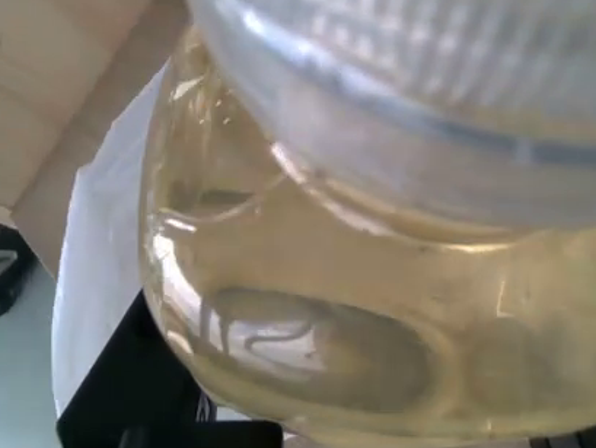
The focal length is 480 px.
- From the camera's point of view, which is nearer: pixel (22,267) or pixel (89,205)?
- Pixel (89,205)
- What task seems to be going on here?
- The gripper seems to be reaching for or handling a clear container of yellowish liquid.
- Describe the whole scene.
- A clear, rounded container holding pale yellow liquid fills most of the view, with a ridged, translucent cap or lid at the upper right. Something white and thin-looking sits behind it on the left, with black parts at the lower left and along the bottom edge. The background shows a tan, tile-like surface at the upper left and a pale grey-blue area below it.
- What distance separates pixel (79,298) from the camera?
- About 23.6 centimeters
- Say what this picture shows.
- It shows a close-up of a transparent container of yellowish liquid with a translucent ridged top, with white and black objects near it.
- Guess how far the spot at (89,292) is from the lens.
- About 24.0 centimeters
